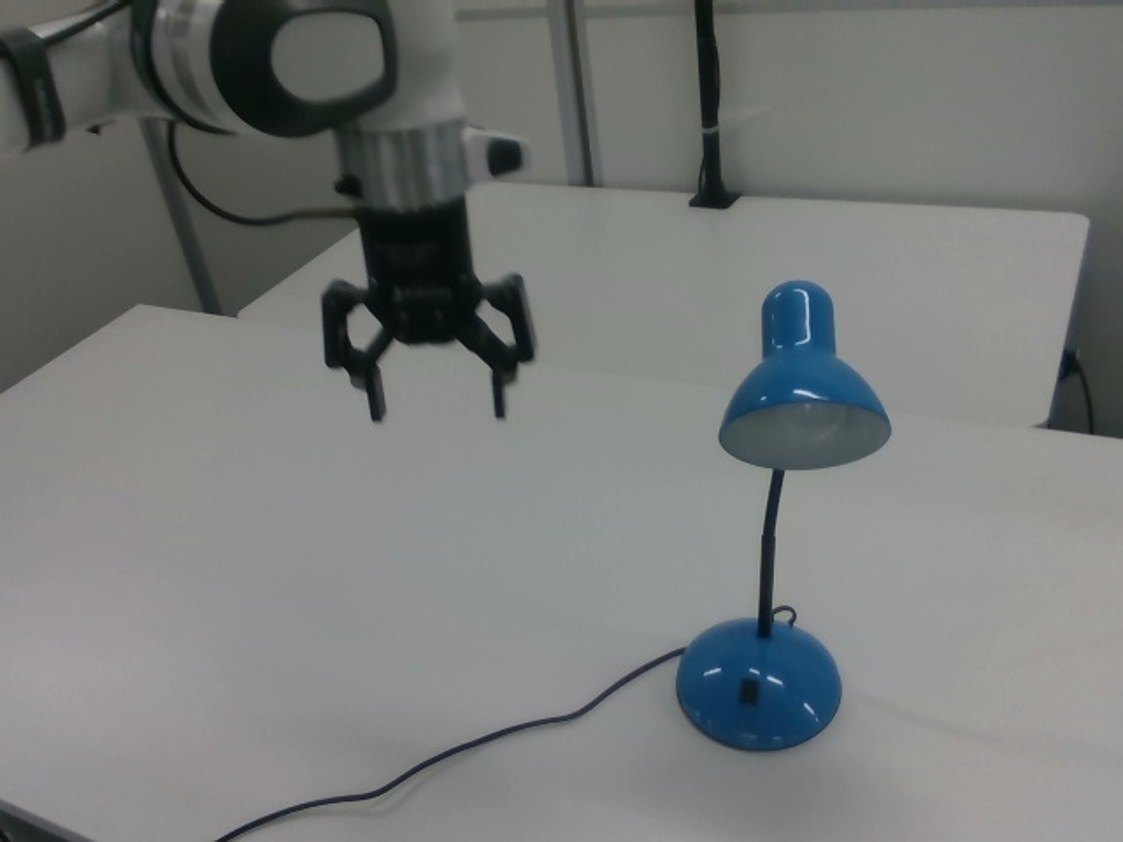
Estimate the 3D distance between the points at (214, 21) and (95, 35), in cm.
10.7
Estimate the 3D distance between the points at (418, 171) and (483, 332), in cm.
13.4
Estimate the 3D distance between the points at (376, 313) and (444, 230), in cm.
8.7
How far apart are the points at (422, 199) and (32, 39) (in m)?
0.238
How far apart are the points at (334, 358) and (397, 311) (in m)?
0.065
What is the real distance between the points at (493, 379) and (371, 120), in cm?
20.3
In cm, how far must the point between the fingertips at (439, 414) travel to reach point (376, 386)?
5.1
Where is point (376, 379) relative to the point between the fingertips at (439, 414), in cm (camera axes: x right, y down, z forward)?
-4.5, -2.6, -1.1
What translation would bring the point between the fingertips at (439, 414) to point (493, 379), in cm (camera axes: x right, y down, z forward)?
4.2, -2.5, -2.8
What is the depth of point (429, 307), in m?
0.747
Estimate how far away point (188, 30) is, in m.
0.591
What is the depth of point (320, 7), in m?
0.586
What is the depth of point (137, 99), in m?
0.657
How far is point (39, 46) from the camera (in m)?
0.608
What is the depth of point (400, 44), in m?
0.640
